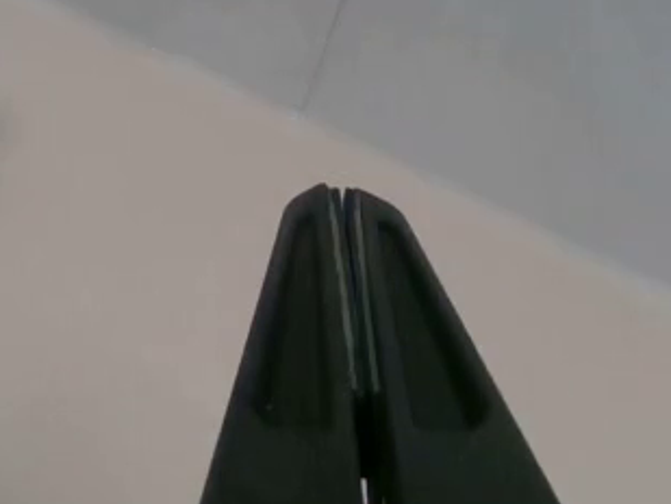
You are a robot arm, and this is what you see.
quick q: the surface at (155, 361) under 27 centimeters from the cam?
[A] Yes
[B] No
[B]

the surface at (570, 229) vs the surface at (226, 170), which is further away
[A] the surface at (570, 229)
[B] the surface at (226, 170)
[A]

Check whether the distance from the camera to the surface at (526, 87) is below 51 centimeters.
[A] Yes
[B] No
[B]

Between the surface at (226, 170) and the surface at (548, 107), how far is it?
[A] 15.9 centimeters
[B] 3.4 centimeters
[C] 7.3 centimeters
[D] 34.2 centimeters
[D]

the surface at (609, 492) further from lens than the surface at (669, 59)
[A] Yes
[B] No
[B]

